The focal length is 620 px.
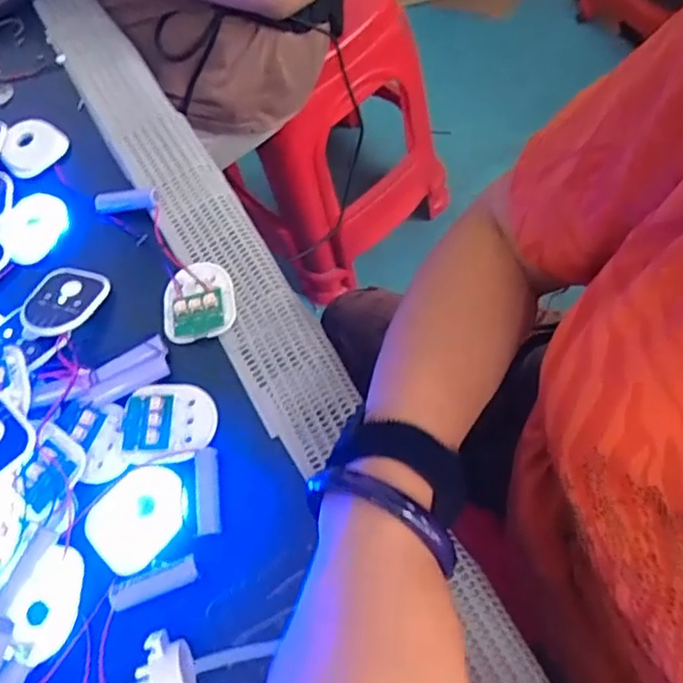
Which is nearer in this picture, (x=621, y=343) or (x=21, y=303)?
(x=621, y=343)

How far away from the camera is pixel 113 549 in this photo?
1.206 ft

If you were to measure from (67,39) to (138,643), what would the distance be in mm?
510

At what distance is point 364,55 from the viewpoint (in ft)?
2.85

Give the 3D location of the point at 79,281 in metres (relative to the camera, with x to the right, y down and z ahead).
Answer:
(-0.186, -0.043, 0.442)

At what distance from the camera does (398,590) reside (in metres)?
0.24

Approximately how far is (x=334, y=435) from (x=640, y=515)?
0.569 ft

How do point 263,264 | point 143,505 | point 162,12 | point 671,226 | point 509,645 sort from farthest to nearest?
point 162,12, point 263,264, point 143,505, point 509,645, point 671,226

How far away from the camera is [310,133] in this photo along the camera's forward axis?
36.29 inches

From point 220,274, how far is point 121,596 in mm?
208

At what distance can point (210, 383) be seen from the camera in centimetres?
40.7

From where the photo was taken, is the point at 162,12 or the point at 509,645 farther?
the point at 162,12

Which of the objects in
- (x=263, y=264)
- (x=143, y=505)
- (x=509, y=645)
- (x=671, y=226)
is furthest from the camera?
(x=263, y=264)

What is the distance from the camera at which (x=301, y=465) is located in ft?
1.24

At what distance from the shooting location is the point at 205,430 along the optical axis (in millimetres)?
390

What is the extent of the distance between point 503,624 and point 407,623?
0.11m

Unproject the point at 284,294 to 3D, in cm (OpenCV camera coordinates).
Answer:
(-3.9, -3.2, 42.7)

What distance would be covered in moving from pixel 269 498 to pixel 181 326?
0.13 meters

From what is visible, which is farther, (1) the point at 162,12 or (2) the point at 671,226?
(1) the point at 162,12

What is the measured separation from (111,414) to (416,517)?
0.753 feet

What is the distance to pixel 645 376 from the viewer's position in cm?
24.9

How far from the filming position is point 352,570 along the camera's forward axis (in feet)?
0.82

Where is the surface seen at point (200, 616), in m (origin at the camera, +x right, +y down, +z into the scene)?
(-0.076, 0.148, 0.348)
